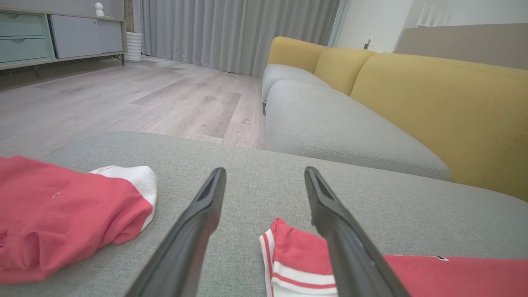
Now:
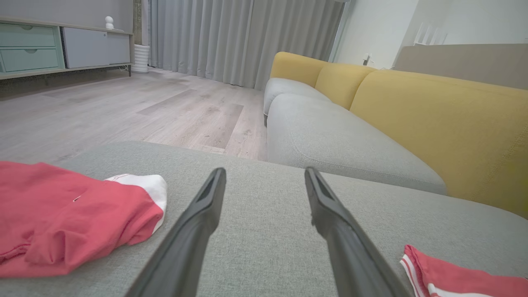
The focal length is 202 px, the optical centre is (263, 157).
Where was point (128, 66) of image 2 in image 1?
[120, 55]
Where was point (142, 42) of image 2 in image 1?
[134, 29]
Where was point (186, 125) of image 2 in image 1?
[182, 114]
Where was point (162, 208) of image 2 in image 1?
[151, 202]
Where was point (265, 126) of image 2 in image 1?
[263, 114]
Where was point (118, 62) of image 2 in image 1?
[110, 51]
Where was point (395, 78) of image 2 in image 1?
[397, 62]
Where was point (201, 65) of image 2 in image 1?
[196, 53]
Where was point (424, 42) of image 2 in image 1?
[427, 23]
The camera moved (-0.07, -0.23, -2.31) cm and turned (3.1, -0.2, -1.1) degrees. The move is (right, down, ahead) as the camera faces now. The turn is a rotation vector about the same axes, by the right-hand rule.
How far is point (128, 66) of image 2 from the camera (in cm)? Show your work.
In image 1: (120, 55)
Lens distortion: small
Corrected for the turn = (120, 55) rotated by (-3.1, 0.2, 1.1) degrees = (127, 66)
Disparity in x = 127 - 128 = -1 px, too small to triangulate
Depth ≈ 242.6 cm
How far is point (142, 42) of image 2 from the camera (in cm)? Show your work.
In image 1: (134, 29)
Lens distortion: small
Corrected for the turn = (134, 29) rotated by (-3.1, 0.2, 1.1) degrees = (141, 42)
Disparity in x = 141 - 142 = -1 px, too small to triangulate
Depth ≈ 276.3 cm
